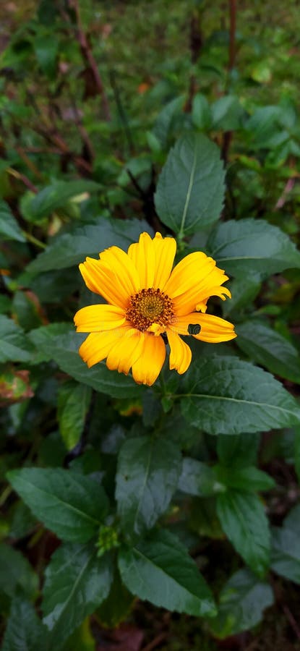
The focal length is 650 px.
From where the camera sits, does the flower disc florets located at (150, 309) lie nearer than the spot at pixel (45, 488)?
yes
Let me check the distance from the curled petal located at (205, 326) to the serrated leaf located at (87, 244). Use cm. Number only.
7.8
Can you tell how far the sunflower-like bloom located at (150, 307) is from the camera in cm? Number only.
26.0
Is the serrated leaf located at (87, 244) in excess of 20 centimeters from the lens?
yes
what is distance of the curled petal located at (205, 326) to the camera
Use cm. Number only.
24.8
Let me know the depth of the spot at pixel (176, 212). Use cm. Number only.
30.4
